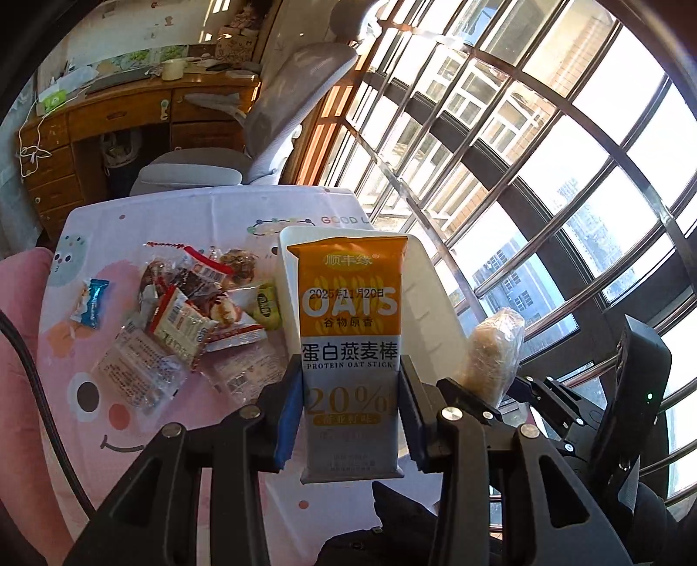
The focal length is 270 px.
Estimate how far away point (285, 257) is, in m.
0.322
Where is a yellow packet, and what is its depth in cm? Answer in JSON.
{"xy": [349, 280], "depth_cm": 10.1}
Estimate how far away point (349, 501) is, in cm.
26.8
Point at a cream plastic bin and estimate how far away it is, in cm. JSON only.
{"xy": [434, 338], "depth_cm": 41.8}
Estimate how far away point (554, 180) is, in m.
0.306
